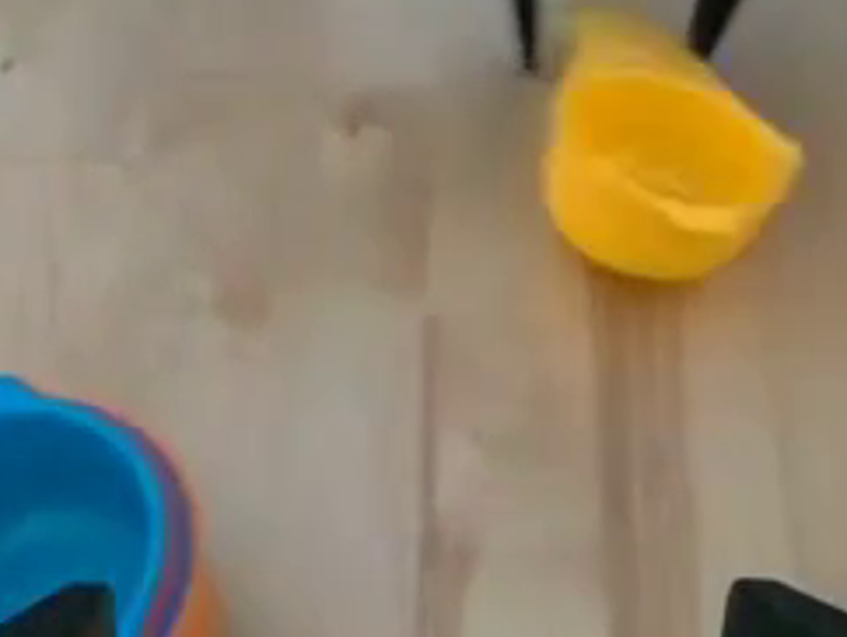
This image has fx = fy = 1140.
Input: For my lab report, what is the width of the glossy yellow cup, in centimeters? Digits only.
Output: 7.1
